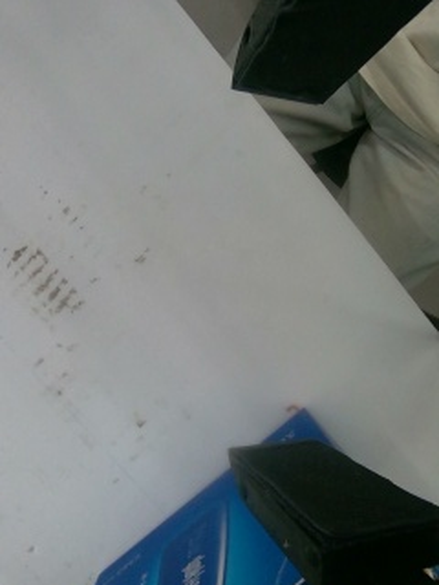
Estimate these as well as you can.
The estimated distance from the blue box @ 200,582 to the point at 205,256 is 23.7 cm.
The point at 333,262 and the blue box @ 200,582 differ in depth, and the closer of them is the blue box @ 200,582.
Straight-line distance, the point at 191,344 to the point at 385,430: 19.3 cm.
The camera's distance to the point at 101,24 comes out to 33.7 cm.
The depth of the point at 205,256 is 34.5 cm.
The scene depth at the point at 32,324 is 34.2 cm.
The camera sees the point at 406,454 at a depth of 35.4 cm.
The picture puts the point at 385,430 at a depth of 35.3 cm.
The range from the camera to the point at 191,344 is 34.6 cm.
